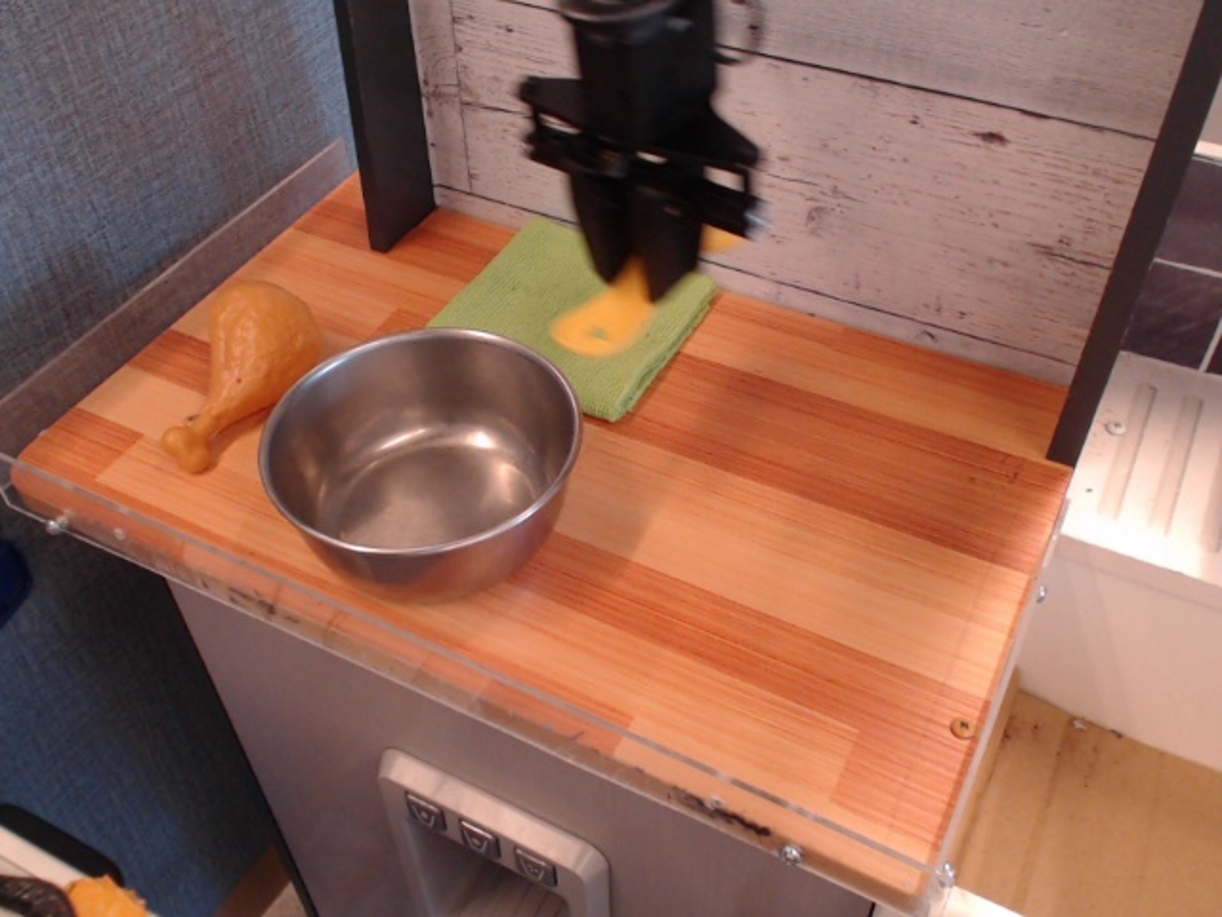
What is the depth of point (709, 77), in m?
0.402
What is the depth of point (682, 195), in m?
0.400
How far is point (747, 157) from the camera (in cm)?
37.6
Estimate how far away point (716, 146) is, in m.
0.383
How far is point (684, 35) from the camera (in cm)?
38.1
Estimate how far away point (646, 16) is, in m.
0.356
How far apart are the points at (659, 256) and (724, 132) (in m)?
0.050
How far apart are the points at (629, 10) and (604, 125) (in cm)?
4.5
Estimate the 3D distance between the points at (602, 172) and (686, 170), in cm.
3.6
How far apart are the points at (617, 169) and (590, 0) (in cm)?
6.6
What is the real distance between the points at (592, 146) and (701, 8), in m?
0.061
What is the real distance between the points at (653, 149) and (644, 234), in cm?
3.4
